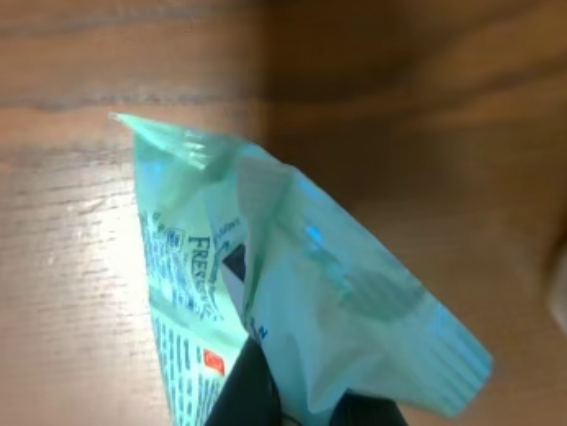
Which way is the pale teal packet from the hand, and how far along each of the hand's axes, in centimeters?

Right: 0.0 centimetres, up: 2.4 centimetres and back: 0.5 centimetres.

